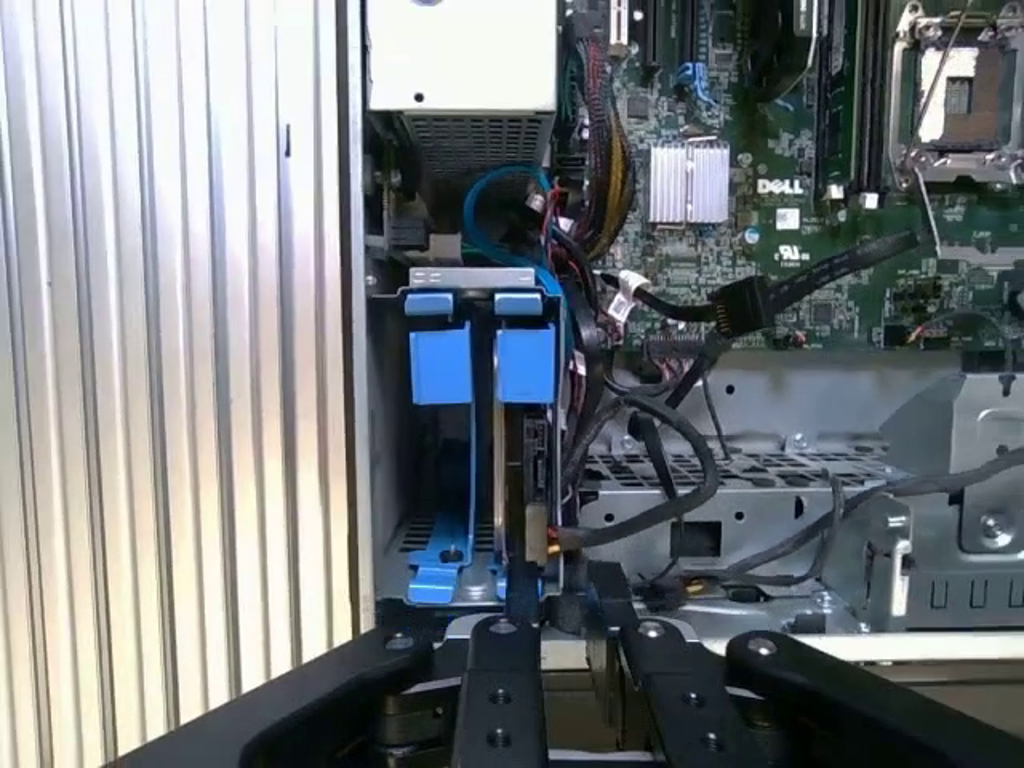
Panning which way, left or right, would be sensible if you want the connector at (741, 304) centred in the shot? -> Right.
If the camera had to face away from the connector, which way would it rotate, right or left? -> Left.
